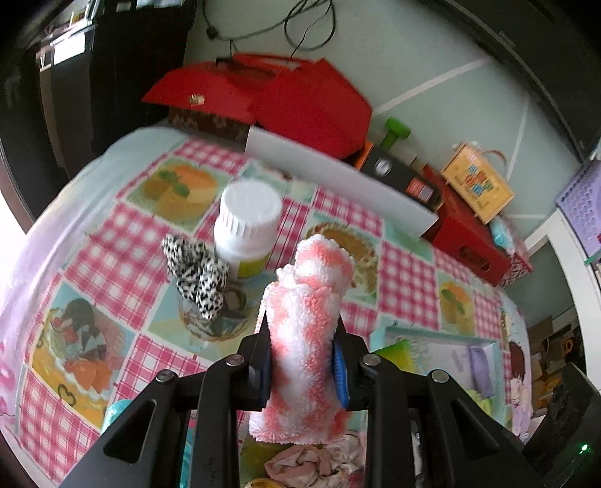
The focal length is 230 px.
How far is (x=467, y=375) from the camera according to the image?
257 millimetres

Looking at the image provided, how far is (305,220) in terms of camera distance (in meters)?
0.315

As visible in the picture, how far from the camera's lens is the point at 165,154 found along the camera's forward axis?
0.970ft

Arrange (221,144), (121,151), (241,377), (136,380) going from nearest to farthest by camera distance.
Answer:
(241,377), (136,380), (121,151), (221,144)

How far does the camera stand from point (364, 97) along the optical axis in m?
0.501

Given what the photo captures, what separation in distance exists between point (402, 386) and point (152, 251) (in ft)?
0.841

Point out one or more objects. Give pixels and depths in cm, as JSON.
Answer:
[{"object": "white bottle", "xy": [247, 232], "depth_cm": 16.9}, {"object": "pink-and-white fluffy cloth", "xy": [304, 338], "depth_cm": 8.7}]

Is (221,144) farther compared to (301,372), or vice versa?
(221,144)

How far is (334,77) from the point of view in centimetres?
42.3

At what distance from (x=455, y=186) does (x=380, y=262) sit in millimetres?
420

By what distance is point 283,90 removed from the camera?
1.014ft

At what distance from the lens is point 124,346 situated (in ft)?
0.524

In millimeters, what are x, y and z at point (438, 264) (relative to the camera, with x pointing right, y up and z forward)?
(254, -12, 369)

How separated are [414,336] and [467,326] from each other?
0.172 meters

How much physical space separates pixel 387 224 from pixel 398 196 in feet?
0.223

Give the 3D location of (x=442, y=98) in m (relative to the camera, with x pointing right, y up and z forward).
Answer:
(0.392, 0.438, 0.426)

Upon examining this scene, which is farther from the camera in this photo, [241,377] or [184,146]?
[184,146]

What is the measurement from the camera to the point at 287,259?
277 mm
